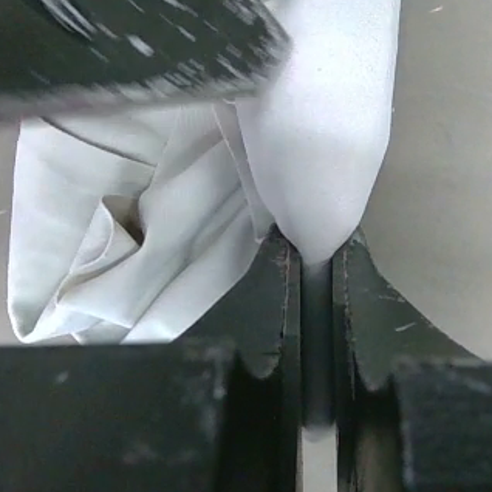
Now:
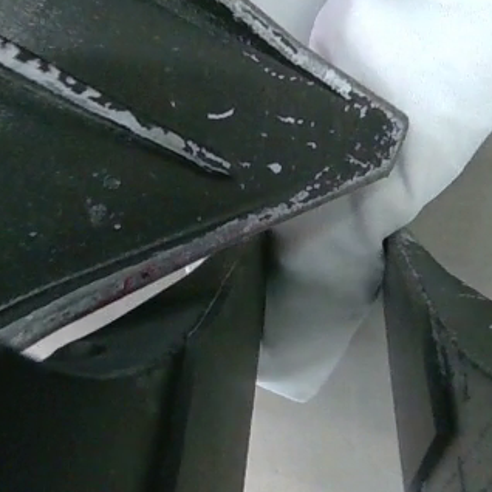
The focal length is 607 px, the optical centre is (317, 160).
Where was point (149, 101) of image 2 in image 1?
moved
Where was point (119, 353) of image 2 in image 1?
on the gripper
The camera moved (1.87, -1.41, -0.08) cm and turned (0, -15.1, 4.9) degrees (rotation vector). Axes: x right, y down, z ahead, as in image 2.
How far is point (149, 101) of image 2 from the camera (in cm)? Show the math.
Same point in image 1: it moved, so can't triangulate
Estimated depth ≈ 8.6 cm
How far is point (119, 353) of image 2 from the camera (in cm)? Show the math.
Same point in image 1: it moves with the camera, so can't triangulate
Estimated depth ≈ 7.2 cm
